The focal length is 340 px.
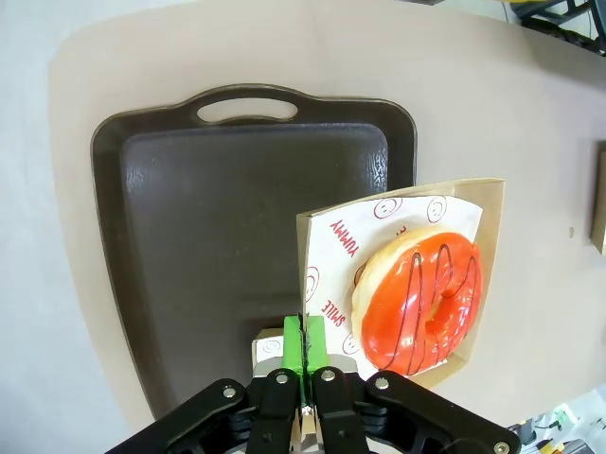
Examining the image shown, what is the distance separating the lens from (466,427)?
73 millimetres

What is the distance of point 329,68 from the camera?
282mm

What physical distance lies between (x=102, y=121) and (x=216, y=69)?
0.12m

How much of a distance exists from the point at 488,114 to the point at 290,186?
215 mm

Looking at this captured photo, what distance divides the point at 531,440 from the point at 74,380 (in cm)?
185.8

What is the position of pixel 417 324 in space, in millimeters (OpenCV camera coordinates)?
(58, 47, 163)

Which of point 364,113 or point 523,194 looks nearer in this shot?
point 364,113

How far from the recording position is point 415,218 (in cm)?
15.9

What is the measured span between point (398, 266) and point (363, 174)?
0.17 meters

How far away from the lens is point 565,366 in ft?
1.37

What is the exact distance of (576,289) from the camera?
1.225ft

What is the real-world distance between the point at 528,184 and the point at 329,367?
13.44 inches

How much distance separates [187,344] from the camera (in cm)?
34.6

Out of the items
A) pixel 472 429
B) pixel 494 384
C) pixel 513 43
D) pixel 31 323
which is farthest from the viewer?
pixel 31 323

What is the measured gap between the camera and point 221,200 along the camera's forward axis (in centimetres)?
30.5

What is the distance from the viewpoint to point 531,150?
0.31 m

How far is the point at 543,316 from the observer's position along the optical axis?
1.244 ft

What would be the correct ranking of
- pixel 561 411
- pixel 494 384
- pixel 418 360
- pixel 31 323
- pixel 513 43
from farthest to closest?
1. pixel 31 323
2. pixel 561 411
3. pixel 494 384
4. pixel 513 43
5. pixel 418 360

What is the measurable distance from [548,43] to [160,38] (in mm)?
418

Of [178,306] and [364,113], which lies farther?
[178,306]

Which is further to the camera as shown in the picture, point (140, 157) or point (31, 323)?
point (31, 323)

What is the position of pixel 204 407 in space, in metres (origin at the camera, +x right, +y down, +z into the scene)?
(-0.028, 0.050, 0.087)

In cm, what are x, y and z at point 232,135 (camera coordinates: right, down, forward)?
(-6.2, -8.5, 29.1)
